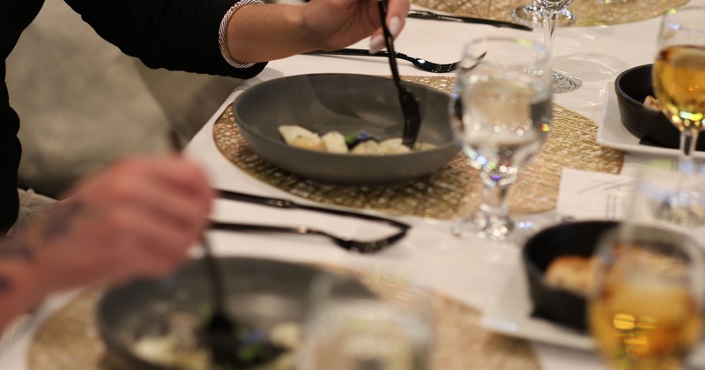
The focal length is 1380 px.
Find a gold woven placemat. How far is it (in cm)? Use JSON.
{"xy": [446, 181], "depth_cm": 123.6}
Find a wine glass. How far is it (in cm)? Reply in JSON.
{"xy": [500, 122], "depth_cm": 111.2}
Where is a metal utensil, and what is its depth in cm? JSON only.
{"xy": [397, 55], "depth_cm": 156.3}
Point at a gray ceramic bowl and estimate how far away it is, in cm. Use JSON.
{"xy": [344, 118], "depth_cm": 135.1}
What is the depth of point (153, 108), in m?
1.993
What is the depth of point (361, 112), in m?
1.356
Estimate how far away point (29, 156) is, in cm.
199.1
